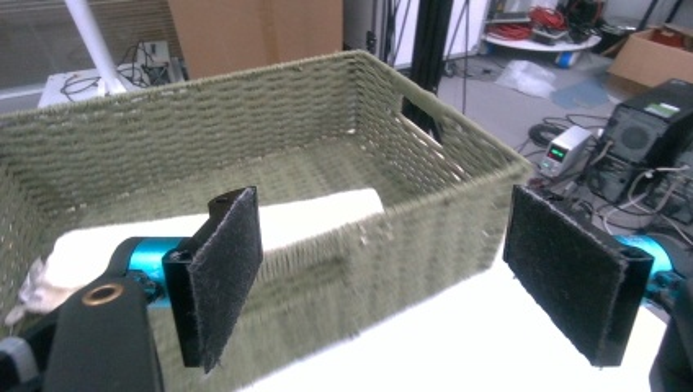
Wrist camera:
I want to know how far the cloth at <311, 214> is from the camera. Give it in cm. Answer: Approximately 35.0 centimetres.
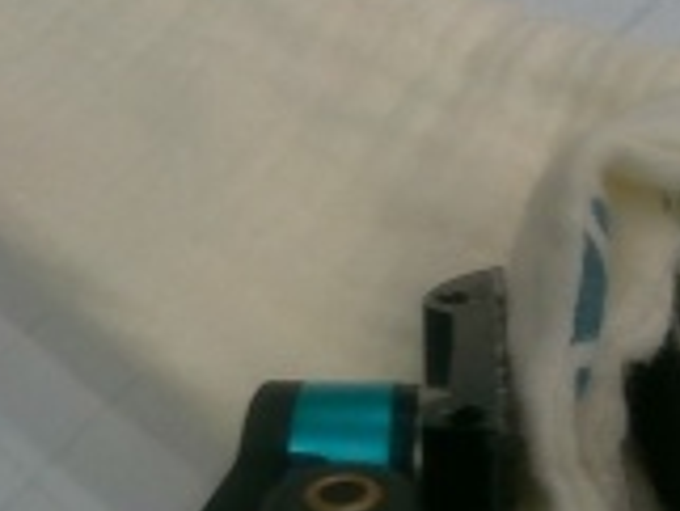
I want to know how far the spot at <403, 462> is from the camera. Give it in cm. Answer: Approximately 7.5 centimetres.
